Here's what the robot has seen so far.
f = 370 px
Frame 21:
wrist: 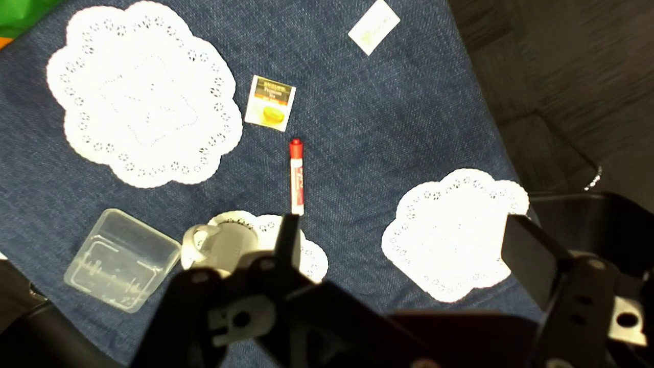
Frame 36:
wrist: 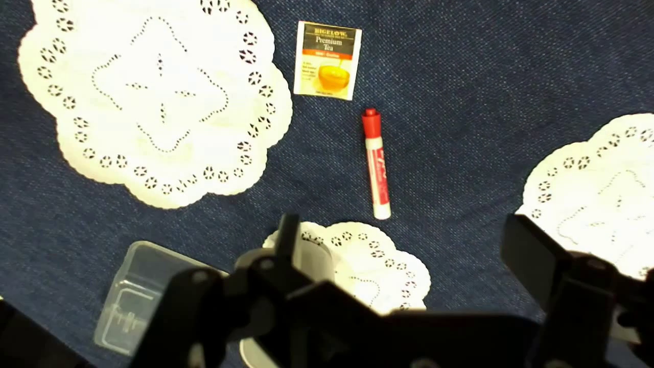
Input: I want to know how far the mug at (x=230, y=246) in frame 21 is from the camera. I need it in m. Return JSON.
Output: {"estimate_m": 0.528}
